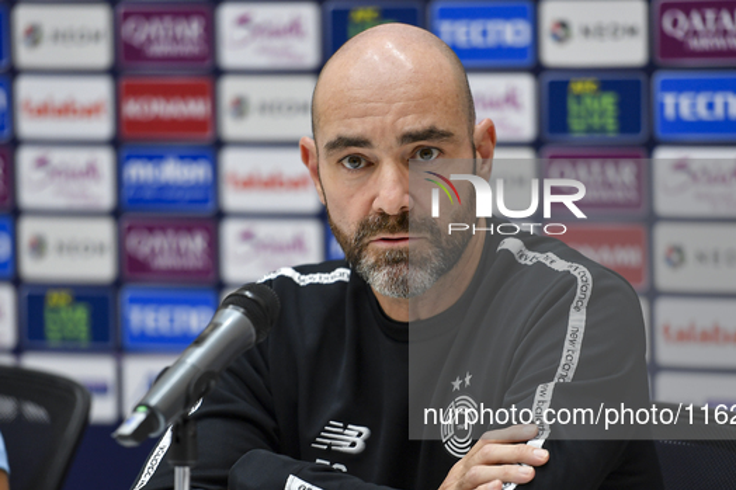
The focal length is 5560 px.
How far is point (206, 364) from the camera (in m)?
4.426
